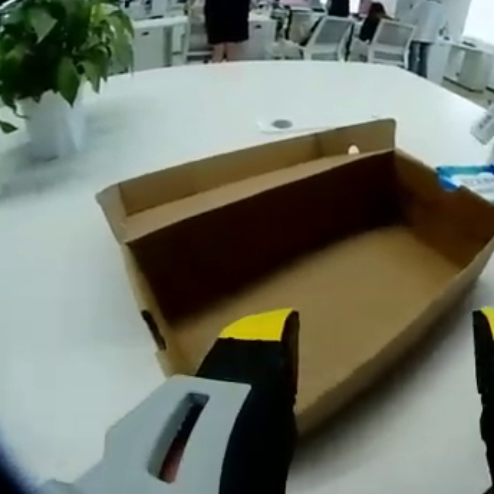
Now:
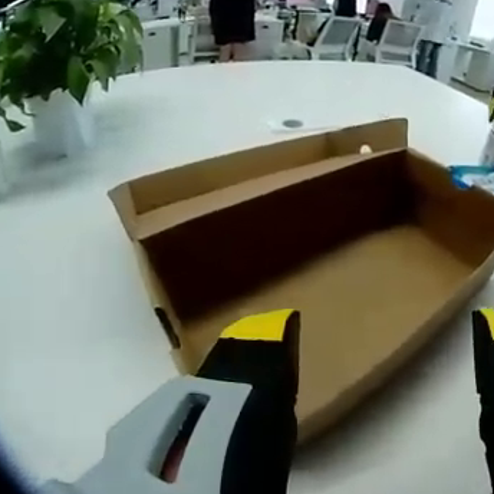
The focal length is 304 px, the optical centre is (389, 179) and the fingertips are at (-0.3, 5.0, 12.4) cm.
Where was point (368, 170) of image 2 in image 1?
[356, 171]
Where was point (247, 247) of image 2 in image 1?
[234, 249]
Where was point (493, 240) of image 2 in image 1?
[480, 241]
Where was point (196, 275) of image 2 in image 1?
[183, 276]
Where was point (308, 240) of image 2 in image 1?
[295, 241]
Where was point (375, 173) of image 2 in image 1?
[363, 173]
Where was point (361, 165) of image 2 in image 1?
[349, 166]
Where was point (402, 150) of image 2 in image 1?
[390, 151]
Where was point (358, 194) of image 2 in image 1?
[345, 195]
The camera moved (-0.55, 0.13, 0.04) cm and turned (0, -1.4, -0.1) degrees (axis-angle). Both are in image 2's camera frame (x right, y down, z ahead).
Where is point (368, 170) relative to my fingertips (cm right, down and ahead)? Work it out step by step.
In image 1: (356, 171)
Lens distortion: small
Without the rotation = (356, 171) rotated by (0, 1.4, 0.1) degrees = (364, 171)
Shift in x = 364 − 368 = -4 px, too small to triangulate
Depth by eye ≈ 31.1 cm
Right of the camera = (x − centre x) × depth ÷ focal length = (368 − 389) × 31.1 ÷ 304 = -2.1 cm
Down from the camera = (y − centre y) × depth ÷ focal length = (170 − 179) × 31.1 ÷ 304 = -0.9 cm
Offset = (right, down, depth) − fingertips = (-2.1, -0.9, 31.1) − (-0.3, 5.0, 12.4) = (-1.8, -5.9, 18.7) cm
Between the fingers? no
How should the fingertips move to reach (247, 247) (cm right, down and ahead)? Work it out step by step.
In image 1: (234, 249)
Lens distortion: too large to triangulate
Depth by eye ≈ 23.8 cm
Right of the camera ≈ -12.2 cm
Down from the camera ≈ 5.9 cm
Offset = (right, down, depth) − fingertips = (-12.2, 5.9, 23.8) − (-0.3, 5.0, 12.4) = (-11.9, 0.9, 11.4) cm
Between the fingers? no
